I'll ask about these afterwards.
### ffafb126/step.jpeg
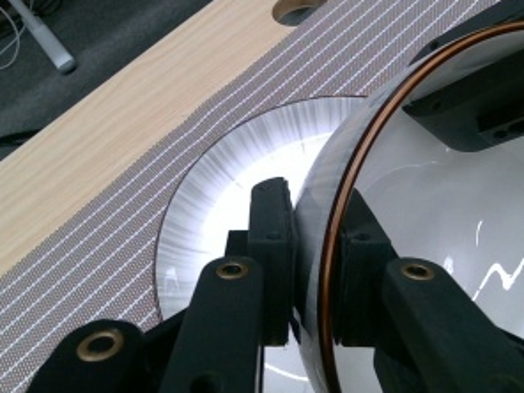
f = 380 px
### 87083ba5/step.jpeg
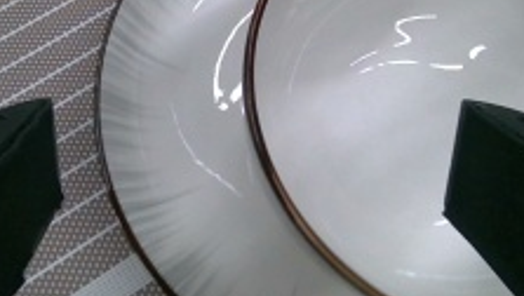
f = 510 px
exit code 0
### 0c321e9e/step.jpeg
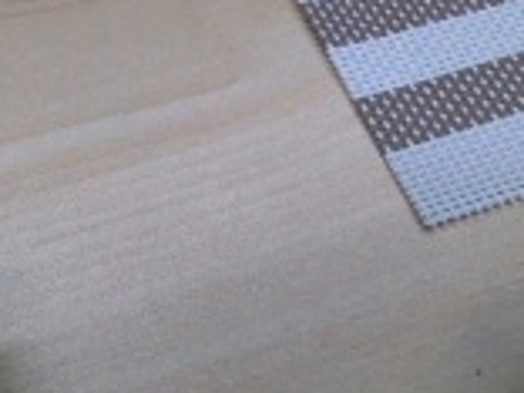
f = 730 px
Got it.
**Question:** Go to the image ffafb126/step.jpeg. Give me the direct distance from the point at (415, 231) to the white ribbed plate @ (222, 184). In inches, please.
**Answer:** Somewhere around 5.2 inches.

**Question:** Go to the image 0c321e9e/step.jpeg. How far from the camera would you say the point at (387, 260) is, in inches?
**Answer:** I'd estimate 4.3 inches.

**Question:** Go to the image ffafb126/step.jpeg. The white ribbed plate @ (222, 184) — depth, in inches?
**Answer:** Its depth is about 9.3 inches.

